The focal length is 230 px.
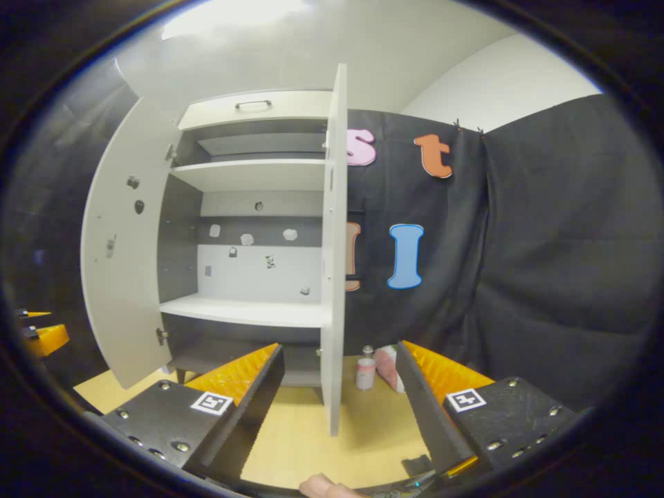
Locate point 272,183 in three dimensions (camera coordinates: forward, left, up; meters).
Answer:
(0.693, 0.198, 0.247)

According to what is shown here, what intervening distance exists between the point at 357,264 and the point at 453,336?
0.685 metres

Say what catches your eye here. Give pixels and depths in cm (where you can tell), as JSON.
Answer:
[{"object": "watermelon slice", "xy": [386, 365], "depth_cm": 68.1}, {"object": "table", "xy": [289, 443]}]

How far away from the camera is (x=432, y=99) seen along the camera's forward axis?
4.548 feet

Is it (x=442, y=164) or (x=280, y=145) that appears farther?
(x=442, y=164)

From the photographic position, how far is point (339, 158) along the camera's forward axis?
0.874ft

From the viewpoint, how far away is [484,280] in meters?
0.875

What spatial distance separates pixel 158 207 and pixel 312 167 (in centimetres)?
45.6

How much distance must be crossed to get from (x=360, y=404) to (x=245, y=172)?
88.1cm

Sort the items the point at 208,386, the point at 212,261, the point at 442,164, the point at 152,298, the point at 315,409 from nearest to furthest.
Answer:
the point at 208,386
the point at 152,298
the point at 315,409
the point at 212,261
the point at 442,164

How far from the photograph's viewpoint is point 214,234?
2.559ft

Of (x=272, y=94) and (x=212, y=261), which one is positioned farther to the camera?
(x=212, y=261)

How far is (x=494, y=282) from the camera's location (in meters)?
0.814

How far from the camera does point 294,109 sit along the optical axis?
52.4 cm

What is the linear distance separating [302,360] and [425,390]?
28.07 inches

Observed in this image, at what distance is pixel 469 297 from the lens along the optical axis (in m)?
0.909

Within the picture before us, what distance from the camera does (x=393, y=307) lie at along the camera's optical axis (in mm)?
921

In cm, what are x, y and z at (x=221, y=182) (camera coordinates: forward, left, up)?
(64.2, 36.6, 24.9)
